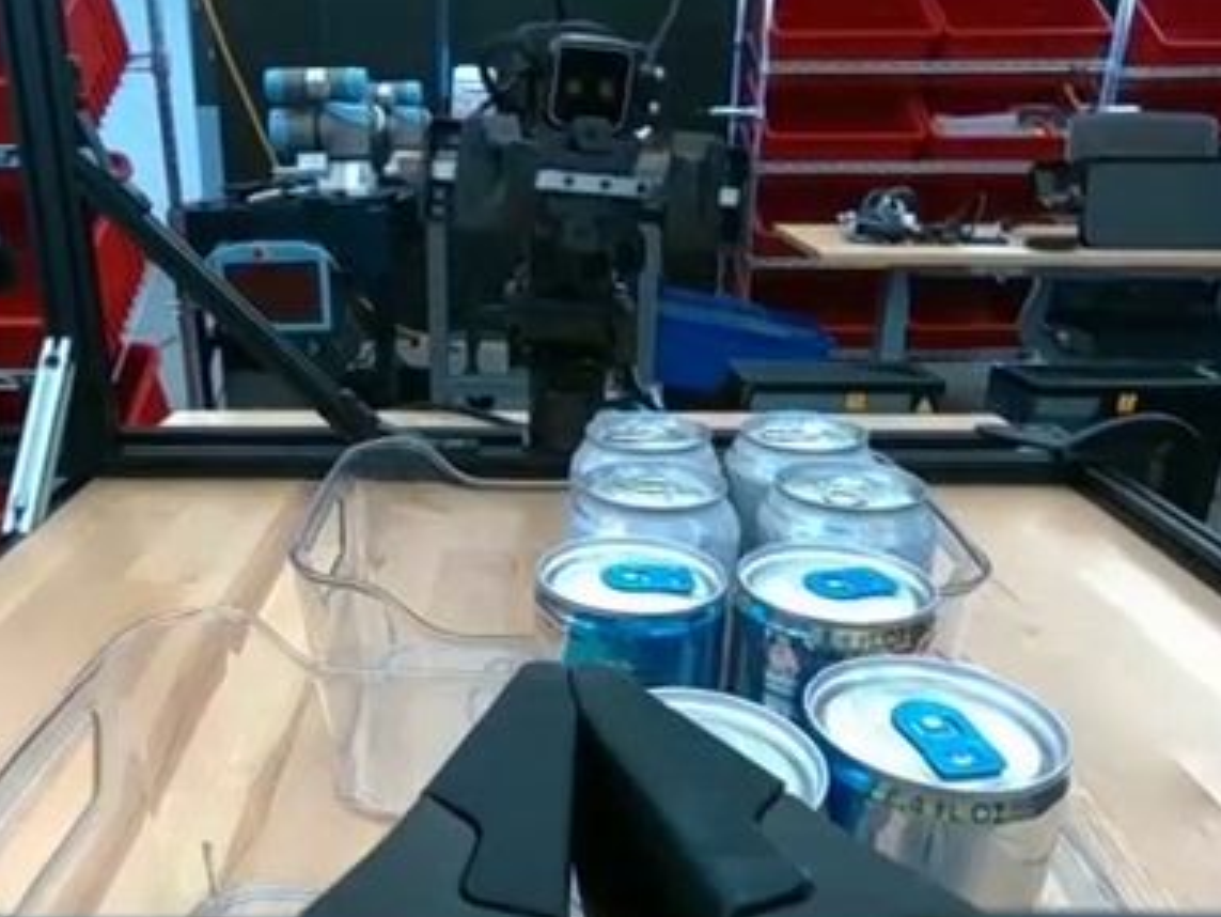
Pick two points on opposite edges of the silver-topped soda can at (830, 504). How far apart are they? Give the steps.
Actual size ~ 5.9 cm
Edge pixels: (766, 495), (937, 521)
Size in the image = sqrt((937 - 766)**2 + (521 - 495)**2) = 173 px
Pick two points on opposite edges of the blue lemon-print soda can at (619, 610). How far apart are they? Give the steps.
Actual size ~ 4.9 cm
Edge pixels: (541, 606), (727, 616)
Size in the image = sqrt((727 - 541)**2 + (616 - 606)**2) = 186 px
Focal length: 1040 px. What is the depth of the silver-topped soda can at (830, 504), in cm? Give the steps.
Distance = focal length * actual size / size in the image = 1040 * 5.9 / 173 = 35.5 cm
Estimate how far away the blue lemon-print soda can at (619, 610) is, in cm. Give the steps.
Distance = focal length * actual size / size in the image = 1040 * 4.9 / 186 = 27.4 cm
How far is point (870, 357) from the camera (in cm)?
346.9
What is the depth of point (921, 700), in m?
0.206
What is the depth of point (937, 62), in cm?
342.8
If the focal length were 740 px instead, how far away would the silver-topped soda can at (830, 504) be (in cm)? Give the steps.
Distance = focal length * actual size / size in the image = 740 * 5.9 / 173 = 25.2 cm
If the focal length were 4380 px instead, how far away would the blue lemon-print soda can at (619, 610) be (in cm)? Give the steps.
Distance = focal length * actual size / size in the image = 4380 * 4.9 / 186 = 115.4 cm
